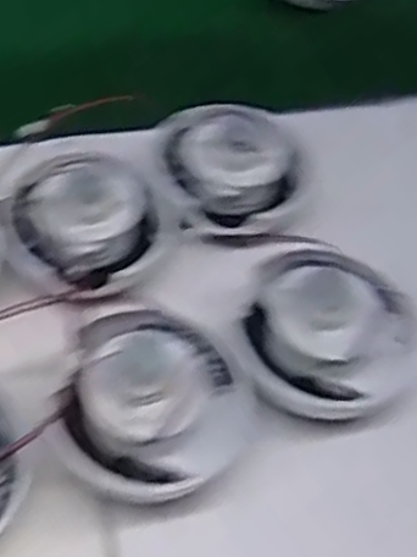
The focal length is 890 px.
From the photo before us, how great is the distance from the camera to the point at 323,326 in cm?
51.1

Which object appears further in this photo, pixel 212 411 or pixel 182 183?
pixel 182 183

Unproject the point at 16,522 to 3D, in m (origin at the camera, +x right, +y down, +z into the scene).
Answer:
(-0.102, 0.126, 0.484)

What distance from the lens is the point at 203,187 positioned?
57.9 cm

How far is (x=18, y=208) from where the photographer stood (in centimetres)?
56.3

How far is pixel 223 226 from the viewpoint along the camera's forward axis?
58.4cm

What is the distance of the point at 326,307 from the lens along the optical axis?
0.51 meters

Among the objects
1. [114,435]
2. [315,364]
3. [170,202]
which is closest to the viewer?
[114,435]

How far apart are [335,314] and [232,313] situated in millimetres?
64

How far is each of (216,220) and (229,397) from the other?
0.14m

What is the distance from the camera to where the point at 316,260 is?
55.7 centimetres

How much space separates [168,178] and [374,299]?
0.16 m

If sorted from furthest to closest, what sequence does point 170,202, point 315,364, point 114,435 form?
point 170,202 → point 315,364 → point 114,435

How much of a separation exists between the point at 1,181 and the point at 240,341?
7.10 inches

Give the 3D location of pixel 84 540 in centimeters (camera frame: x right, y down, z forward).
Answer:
(-6.5, 13.3, 47.9)

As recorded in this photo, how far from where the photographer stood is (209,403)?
1.608 ft

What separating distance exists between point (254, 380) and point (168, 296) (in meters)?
0.07

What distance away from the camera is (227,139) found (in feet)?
1.93

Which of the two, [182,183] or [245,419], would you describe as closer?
[245,419]

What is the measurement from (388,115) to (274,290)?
28.4 cm

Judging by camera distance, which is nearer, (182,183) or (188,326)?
(188,326)

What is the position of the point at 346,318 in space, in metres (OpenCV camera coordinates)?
(0.077, 0.021, 0.512)

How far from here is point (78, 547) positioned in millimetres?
479
